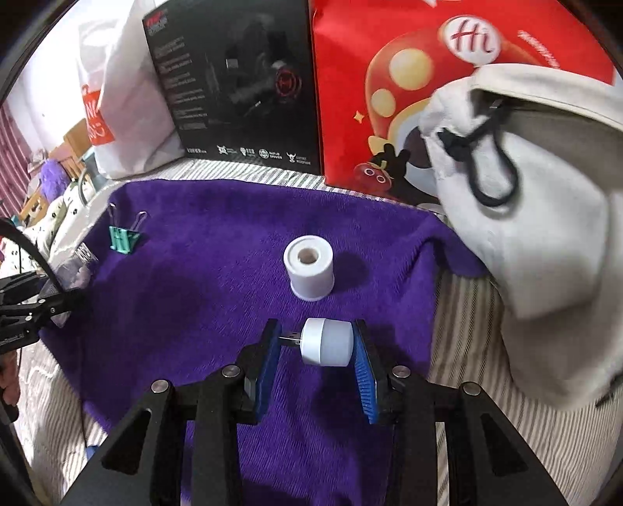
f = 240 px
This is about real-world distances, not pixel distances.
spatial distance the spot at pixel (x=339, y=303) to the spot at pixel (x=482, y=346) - 0.106 m
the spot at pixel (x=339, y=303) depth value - 0.150 m
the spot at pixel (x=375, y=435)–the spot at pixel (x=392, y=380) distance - 0.062 m
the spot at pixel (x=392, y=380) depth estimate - 0.072 m
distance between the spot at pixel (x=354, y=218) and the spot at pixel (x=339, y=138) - 0.074 m
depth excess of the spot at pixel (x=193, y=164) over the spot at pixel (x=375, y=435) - 0.173 m
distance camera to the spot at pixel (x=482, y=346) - 0.129 m
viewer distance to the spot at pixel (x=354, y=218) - 0.156 m
